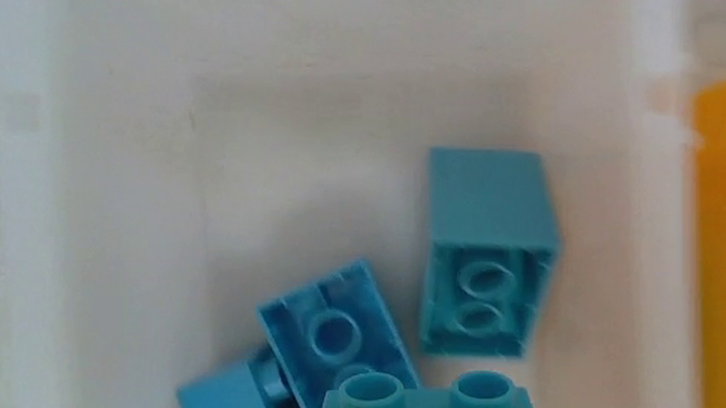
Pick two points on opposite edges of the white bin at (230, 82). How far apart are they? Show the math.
Physical span ≈ 12.8 cm
Edges: (5, 222), (690, 184)
Apparent span = √((690 - 5)² + (222 - 184)²) = 686 px
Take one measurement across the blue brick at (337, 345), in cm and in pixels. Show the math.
Physical span ≈ 3.1 cm
Edges: (283, 369), (392, 321)
Apparent span = √((392 - 283)² + (369 - 321)²) = 119 px
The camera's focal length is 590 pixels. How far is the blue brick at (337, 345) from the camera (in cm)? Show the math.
Depth = focal length · physical span / apparent span = 590 · 3.1 / 119 = 15.4 cm
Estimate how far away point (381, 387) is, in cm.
8.3
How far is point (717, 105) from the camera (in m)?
0.138
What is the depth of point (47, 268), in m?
0.110
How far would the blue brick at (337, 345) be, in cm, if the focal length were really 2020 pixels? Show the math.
Depth = focal length · physical span / apparent span = 2020 · 3.1 / 119 = 52.6 cm
